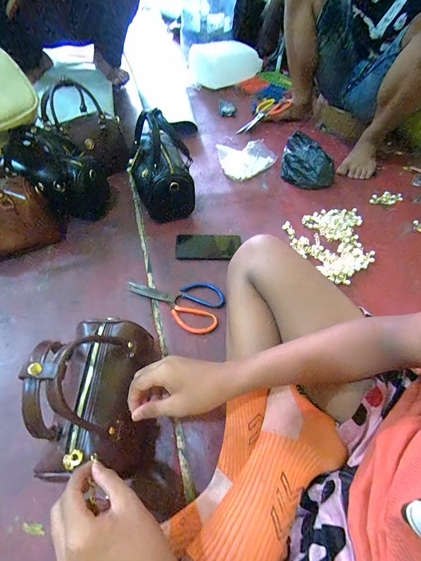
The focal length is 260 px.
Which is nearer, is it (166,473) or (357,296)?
(166,473)

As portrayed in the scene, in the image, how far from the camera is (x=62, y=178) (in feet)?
2.070

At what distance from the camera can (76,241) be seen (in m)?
0.650

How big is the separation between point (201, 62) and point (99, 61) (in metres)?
0.502

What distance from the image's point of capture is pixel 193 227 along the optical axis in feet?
2.347

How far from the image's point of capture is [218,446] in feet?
1.438

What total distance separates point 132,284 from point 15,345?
264 mm

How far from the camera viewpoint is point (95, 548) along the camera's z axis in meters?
0.228

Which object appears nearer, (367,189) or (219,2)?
(367,189)

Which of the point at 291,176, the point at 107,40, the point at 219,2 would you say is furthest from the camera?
the point at 219,2

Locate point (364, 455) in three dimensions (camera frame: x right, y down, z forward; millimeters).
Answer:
(192, 219, 329)

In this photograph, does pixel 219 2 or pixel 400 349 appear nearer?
pixel 400 349

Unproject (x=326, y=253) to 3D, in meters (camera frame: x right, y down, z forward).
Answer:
(0.302, -0.071, 0.685)

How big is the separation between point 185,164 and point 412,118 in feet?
2.686

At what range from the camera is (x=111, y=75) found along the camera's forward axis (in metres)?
1.248

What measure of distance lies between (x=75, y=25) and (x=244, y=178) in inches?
42.46

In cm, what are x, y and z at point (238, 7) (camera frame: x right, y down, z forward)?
(20.4, -197.7, 189.8)

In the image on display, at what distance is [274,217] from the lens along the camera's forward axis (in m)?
0.763

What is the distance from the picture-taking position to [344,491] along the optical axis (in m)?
0.323

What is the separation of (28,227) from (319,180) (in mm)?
848

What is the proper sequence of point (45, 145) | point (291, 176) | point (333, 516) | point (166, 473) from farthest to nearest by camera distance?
point (291, 176)
point (45, 145)
point (166, 473)
point (333, 516)

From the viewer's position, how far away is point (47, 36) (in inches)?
46.84

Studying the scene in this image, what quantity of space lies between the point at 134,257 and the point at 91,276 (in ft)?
0.358
